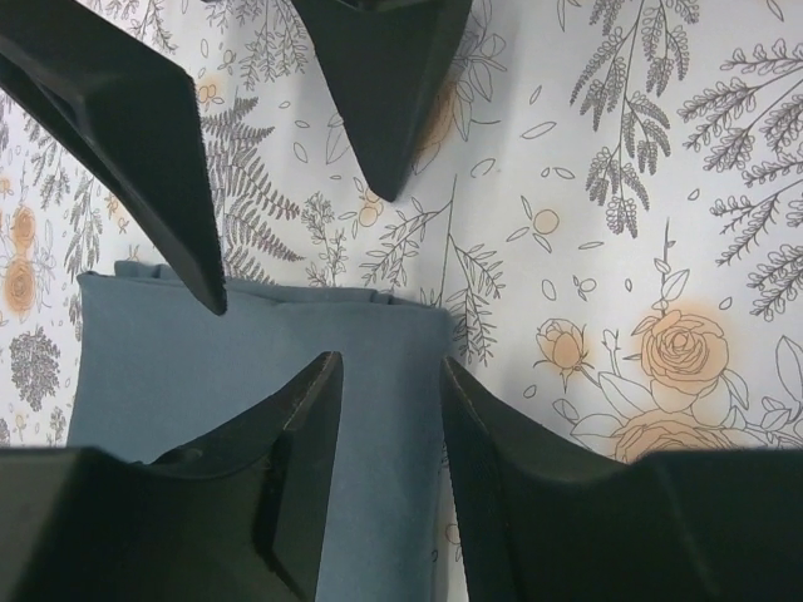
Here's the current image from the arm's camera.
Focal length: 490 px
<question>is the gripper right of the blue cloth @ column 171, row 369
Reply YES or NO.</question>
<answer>YES</answer>
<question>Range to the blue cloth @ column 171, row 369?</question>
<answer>about 9.1 in</answer>
